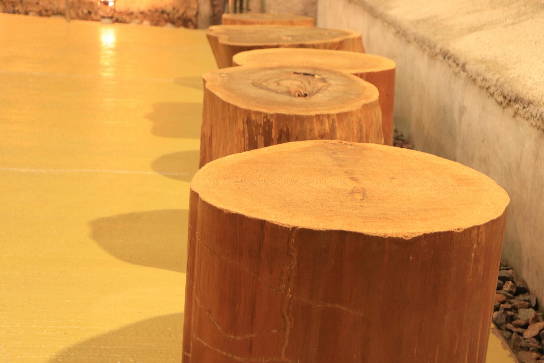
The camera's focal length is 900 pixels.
**Depth-wise, the cut log end located at x=352, y=188 or the cylindrical wooden block located at x=285, y=108: which comes first?**
the cut log end

**Estimate depth: the spot at pixel x=298, y=118. A rough figure will do.**
5 feet

**Check if the spot at pixel x=508, y=287 is closer to camera than the spot at pixel x=176, y=215.**
yes

**What is the depth value of the spot at pixel x=147, y=262? A rough figure will do.**
5 feet

